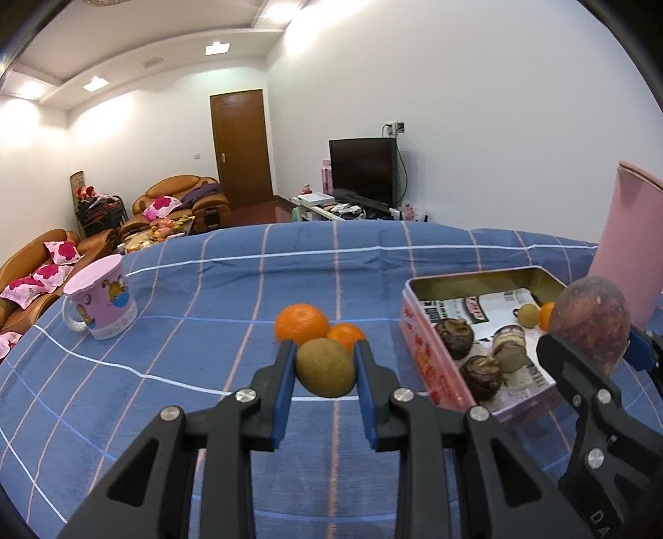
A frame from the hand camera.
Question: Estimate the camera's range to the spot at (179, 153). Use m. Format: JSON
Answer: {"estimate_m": 3.16}

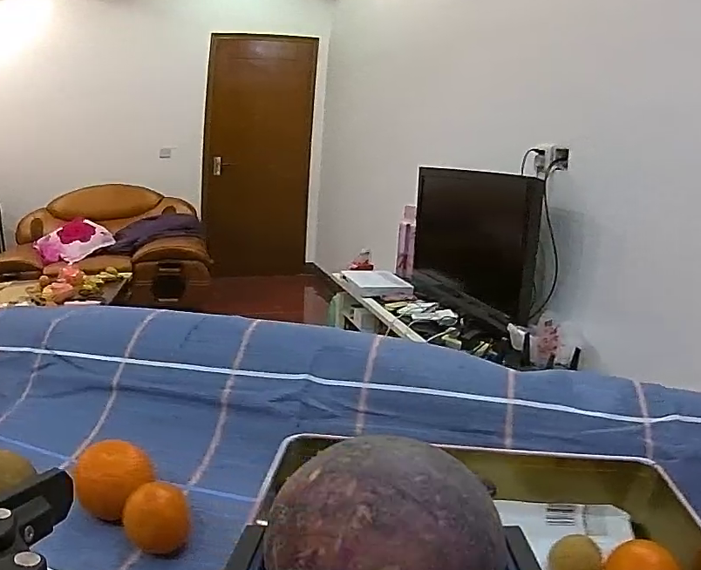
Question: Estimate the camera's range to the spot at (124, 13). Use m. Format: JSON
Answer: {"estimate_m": 3.76}

